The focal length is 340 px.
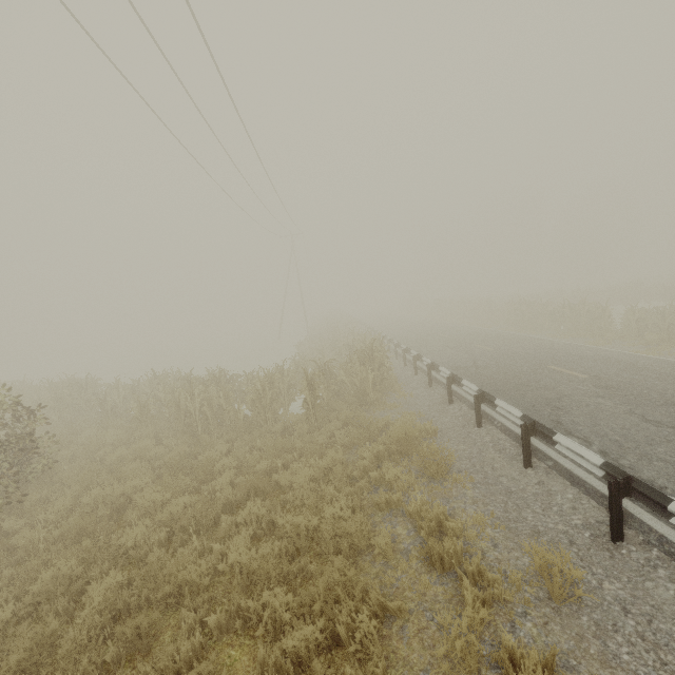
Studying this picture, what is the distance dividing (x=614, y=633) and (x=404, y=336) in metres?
22.1

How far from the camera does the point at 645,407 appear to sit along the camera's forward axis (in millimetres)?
7723

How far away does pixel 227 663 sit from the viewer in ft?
12.5

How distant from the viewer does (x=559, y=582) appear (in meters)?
3.82

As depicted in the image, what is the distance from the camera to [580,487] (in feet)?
18.3

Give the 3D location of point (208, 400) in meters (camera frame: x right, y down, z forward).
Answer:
(-4.13, 2.01, 10.79)

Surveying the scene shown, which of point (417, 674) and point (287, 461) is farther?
point (287, 461)

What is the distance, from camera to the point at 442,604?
397cm

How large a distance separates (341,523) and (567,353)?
41.7 feet

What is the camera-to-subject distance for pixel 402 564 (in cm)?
456

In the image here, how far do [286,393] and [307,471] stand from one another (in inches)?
231

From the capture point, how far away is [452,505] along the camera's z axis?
5.70m

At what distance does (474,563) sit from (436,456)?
7.40 feet

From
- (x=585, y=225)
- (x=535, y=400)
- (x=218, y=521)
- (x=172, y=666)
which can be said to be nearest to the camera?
(x=172, y=666)

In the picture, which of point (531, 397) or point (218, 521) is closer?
point (218, 521)

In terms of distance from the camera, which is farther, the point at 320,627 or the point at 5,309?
the point at 5,309

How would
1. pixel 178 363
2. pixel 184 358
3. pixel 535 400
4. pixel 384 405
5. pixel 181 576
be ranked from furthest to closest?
pixel 184 358 > pixel 178 363 > pixel 384 405 > pixel 535 400 > pixel 181 576

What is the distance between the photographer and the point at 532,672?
2.87 metres

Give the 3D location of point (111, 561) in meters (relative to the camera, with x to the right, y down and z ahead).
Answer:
(-3.68, 3.64, 5.49)

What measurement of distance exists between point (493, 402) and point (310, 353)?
532 inches
